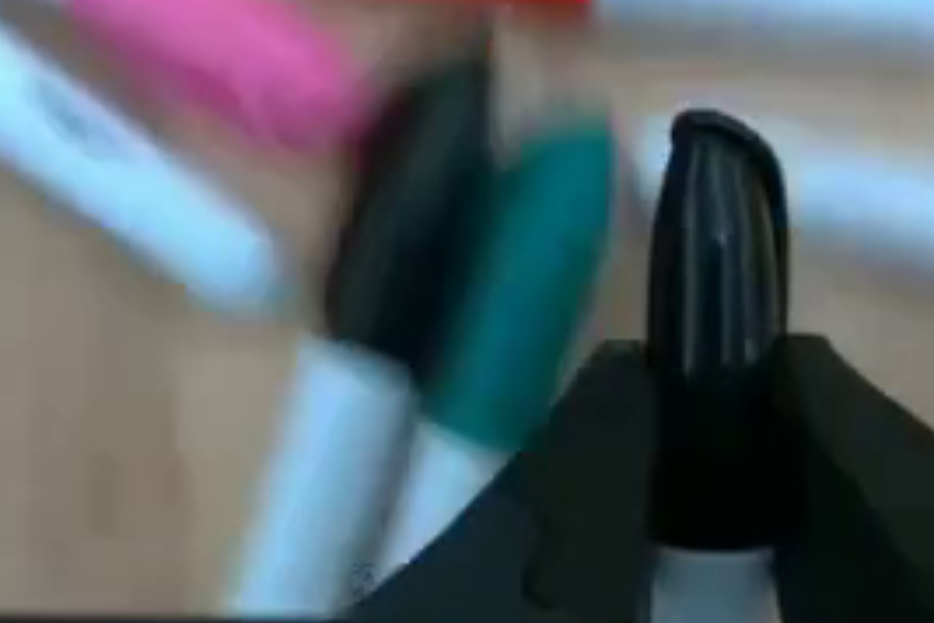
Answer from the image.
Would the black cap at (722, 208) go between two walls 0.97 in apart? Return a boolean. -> true
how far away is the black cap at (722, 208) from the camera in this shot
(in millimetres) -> 87 mm
